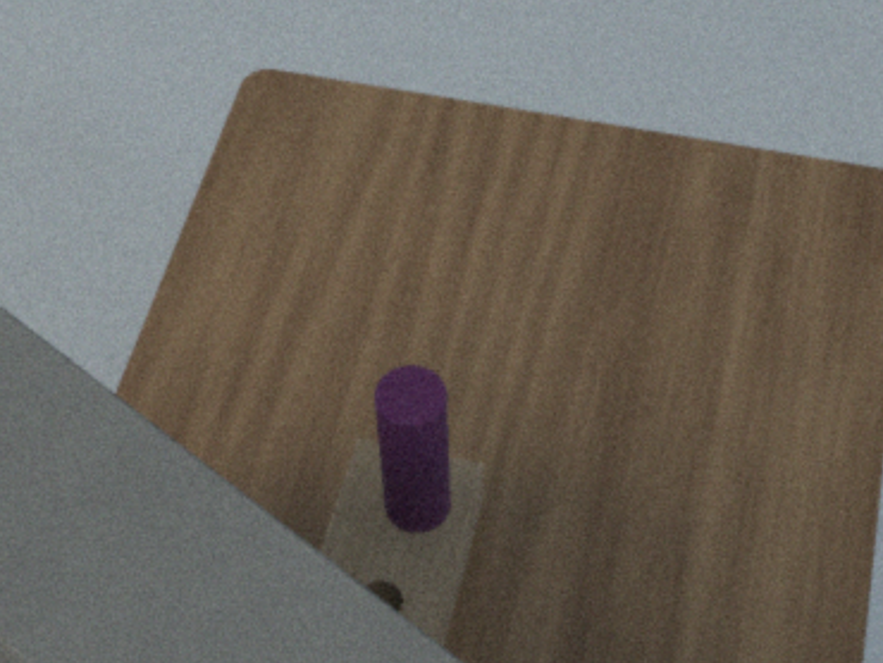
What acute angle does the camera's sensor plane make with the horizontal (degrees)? 35
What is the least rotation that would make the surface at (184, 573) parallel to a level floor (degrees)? 0
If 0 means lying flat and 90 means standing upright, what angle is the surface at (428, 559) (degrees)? 0
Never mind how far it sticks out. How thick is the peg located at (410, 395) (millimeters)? 19
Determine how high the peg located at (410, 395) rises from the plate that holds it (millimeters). 56
